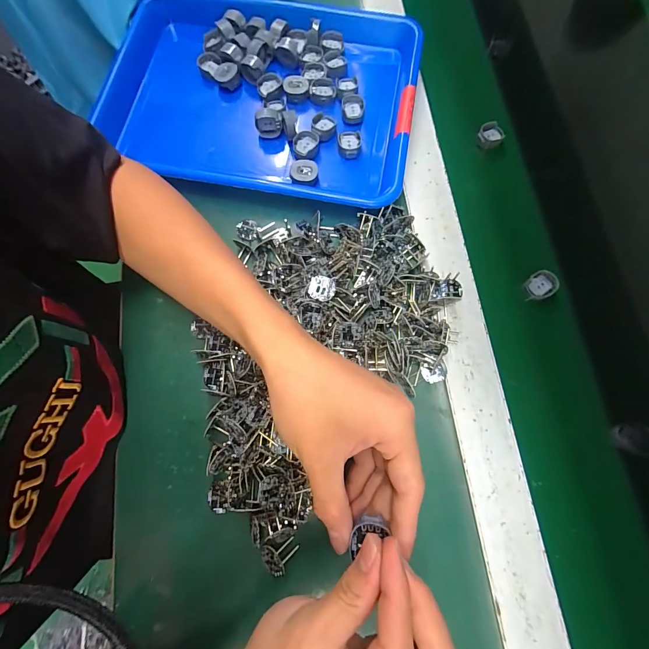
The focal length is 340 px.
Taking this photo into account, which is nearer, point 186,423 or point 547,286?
point 186,423

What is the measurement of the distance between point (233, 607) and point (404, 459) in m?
0.198

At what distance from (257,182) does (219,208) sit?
0.233 feet

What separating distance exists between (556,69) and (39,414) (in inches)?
62.23

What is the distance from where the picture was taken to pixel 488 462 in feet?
0.948

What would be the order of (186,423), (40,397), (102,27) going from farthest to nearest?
(102,27)
(186,423)
(40,397)

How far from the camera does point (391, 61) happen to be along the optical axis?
40.5cm

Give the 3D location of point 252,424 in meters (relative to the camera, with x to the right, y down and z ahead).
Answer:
(-0.057, 0.079, 0.268)

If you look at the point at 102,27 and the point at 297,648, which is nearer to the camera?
the point at 297,648

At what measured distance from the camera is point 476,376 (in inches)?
12.11

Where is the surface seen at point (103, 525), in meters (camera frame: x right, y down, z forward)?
(-0.415, 0.379, 0.638)

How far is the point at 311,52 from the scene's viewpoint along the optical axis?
391 mm

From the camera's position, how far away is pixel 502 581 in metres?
0.267

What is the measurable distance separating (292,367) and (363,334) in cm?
11.1

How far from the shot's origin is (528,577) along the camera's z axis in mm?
267

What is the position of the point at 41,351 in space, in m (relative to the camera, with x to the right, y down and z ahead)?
(-0.175, 0.016, 0.210)

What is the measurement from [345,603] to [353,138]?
386 mm

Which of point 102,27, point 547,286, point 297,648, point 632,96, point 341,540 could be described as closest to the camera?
point 297,648

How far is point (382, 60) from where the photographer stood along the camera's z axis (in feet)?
1.331

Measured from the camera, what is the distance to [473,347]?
12.38 inches

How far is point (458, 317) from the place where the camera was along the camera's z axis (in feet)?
1.059

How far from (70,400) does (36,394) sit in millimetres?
28

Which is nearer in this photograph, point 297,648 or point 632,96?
point 297,648
